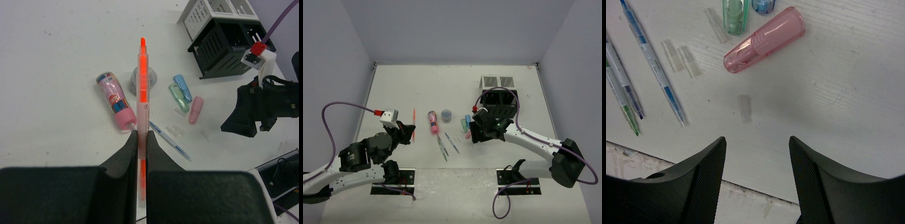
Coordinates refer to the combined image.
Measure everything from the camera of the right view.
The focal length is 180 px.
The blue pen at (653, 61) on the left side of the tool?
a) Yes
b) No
a) Yes
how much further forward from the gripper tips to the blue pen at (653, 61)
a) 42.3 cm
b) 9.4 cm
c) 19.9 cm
b) 9.4 cm
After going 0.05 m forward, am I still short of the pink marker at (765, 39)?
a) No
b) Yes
b) Yes
